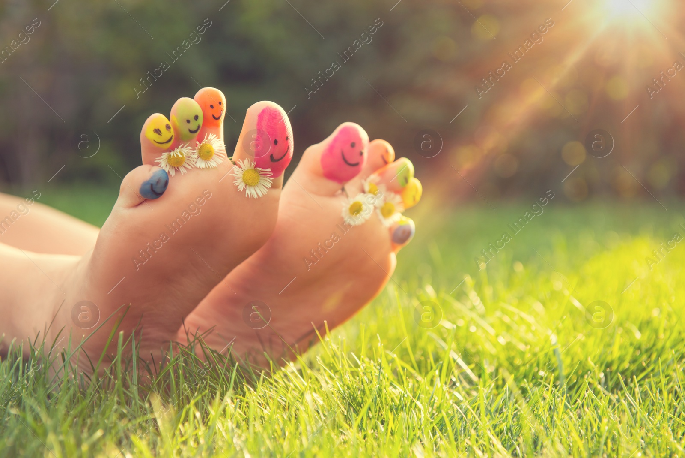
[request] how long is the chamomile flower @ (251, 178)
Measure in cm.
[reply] Estimated 2.3 centimeters.
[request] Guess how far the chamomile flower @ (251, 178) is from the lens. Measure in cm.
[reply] About 43.5 centimeters.
